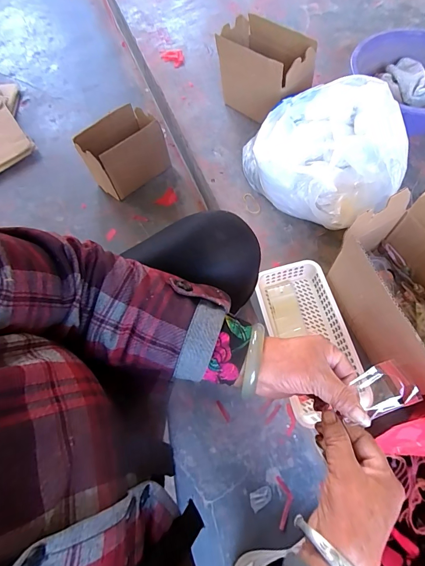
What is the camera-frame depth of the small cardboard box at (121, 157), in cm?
95.4
